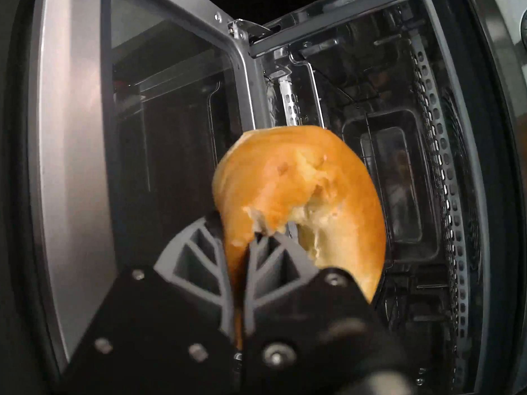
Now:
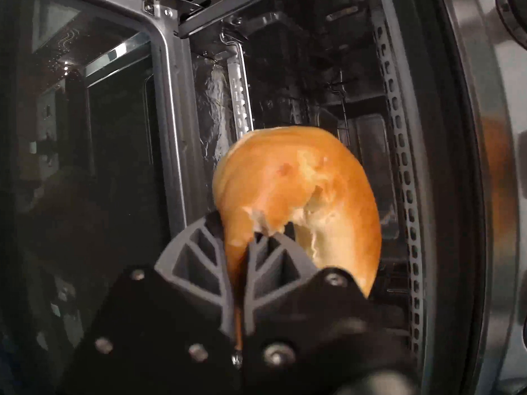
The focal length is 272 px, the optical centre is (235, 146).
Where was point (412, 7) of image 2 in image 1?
[459, 39]
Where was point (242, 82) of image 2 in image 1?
[292, 98]
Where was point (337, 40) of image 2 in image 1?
[375, 63]
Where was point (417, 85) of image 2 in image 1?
[466, 98]
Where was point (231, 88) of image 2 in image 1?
[284, 102]
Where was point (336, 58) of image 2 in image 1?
[368, 78]
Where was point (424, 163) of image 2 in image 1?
[475, 157]
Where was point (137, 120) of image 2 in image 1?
[204, 131]
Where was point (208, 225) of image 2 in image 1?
on the gripper
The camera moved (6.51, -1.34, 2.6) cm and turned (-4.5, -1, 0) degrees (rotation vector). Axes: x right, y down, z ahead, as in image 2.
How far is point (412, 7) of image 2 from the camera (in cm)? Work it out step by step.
In image 1: (459, 39)
Lens distortion: too large to triangulate
Depth by eye ≈ 12.8 cm
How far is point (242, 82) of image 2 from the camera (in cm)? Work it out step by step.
In image 1: (292, 98)
Lens distortion: small
With the camera's turn undone = (292, 98) rotated by (4.5, 1, 0) degrees = (298, 75)
Shift in x = 298 - 242 = 56 px
Pixels from centre = 298 - 235 = 63 px
Depth = (focal length × move right - pixels from centre × move ahead) / shift = (272 × 6.51 - 63 × 2.6) / 56 = (1770.72 - 163.8) / 56 = 1606.92 / 56 = 28.7 cm
